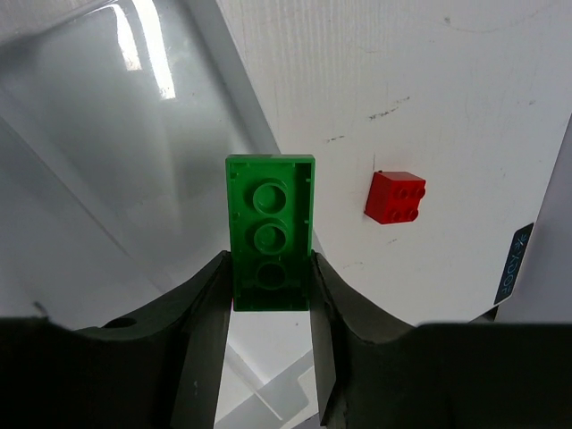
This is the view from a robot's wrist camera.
Question: Tell me the distance between the camera and pixel (x=485, y=157). Roughly is fine.
Answer: 0.29 m

Question: How far is pixel (x=376, y=327) from where the picture was taken? Roughly is fine.
Answer: 0.07 m

Question: dist pixel (x=243, y=314) to pixel (x=447, y=264)? Roughly is fine.
Answer: 0.21 m

